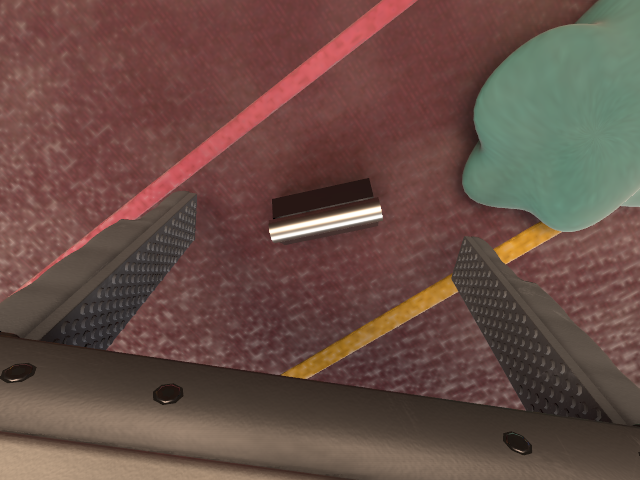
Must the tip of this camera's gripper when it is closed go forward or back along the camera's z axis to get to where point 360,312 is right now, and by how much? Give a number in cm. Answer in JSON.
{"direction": "forward", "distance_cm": 4.5}

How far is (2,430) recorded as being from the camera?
0.193ft

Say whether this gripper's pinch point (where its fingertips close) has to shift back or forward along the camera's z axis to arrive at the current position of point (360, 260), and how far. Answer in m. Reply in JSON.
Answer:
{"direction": "forward", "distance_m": 0.032}

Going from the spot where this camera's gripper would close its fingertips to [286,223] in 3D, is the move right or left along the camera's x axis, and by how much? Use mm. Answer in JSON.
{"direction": "left", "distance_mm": 20}

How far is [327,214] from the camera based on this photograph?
7.94 inches

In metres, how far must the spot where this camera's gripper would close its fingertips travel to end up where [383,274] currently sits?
0.052

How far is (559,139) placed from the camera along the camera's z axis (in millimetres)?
196

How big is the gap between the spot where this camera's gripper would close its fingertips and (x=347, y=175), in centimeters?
3.7

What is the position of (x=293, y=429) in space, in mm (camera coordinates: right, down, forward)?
(-4, 30, 67)

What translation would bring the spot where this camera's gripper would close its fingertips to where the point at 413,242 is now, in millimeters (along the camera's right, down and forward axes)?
(48, 3, 27)

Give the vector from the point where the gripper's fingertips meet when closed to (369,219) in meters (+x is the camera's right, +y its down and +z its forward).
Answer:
(0.019, -0.008, -0.008)

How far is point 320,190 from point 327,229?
0.072 ft

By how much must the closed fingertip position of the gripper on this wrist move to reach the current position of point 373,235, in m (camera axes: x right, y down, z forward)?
(0.026, -0.001, 0.026)

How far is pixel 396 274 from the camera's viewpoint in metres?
0.243

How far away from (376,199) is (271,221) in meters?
0.052

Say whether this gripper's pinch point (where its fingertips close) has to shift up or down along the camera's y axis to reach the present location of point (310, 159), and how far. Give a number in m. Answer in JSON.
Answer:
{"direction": "up", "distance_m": 0.040}

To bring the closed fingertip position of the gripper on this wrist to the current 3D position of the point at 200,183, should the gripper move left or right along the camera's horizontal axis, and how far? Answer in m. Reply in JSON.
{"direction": "left", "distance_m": 0.067}

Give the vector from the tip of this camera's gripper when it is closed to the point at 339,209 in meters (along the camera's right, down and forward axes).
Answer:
(0.005, -0.013, -0.007)

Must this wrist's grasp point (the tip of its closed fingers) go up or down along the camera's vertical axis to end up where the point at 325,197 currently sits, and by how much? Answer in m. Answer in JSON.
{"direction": "up", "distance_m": 0.020}
